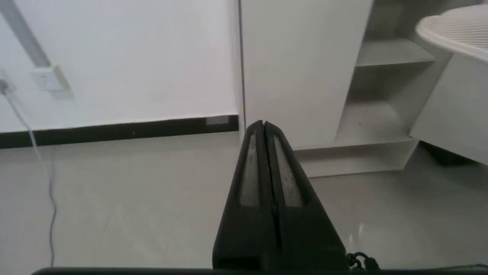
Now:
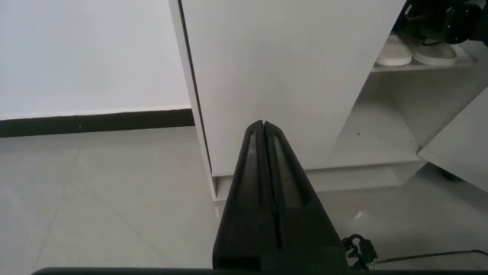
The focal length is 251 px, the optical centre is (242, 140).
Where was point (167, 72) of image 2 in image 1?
[208, 85]
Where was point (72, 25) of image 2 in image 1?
[145, 50]
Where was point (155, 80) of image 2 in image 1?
[198, 91]
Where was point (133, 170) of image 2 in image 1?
[178, 164]
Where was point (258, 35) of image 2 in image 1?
[288, 36]
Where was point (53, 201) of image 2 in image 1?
[116, 187]
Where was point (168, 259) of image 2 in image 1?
[214, 226]
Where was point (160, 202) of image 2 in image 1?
[203, 186]
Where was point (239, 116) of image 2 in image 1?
[273, 96]
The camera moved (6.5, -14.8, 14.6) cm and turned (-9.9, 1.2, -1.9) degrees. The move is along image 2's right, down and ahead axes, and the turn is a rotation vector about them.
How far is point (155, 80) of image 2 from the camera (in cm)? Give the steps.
In image 1: (198, 91)
Lens distortion: small
Corrected for the turn = (198, 91) rotated by (9.9, -1.2, 1.9) degrees = (193, 42)
Shift in x = 193 − 155 = 38 px
Pixels from centre = 193 − 242 = -49 px
Depth = (focal length × move right − pixels from centre × move ahead) ÷ shift = (251 × 6.5 − (-49) × 14.6) ÷ 38 = (1631.5 − (-715.4)) ÷ 38 = 2346.9 ÷ 38 = 61.8 cm
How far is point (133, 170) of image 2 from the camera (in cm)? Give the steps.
In image 1: (178, 164)
Lens distortion: small
Corrected for the turn = (178, 164) rotated by (9.9, -1.2, 1.9) degrees = (172, 118)
Shift in y = 118 − 170 = -52 px
Pixels from centre = 118 − 140 = -22 px
Depth = (focal length × move down − pixels from centre × move ahead) ÷ shift = (251 × (-14.8) − (-22) × 14.6) ÷ (-52) = (-3714.8 − (-321.2)) ÷ (-52) = -3393.6 ÷ (-52) = 65.3 cm
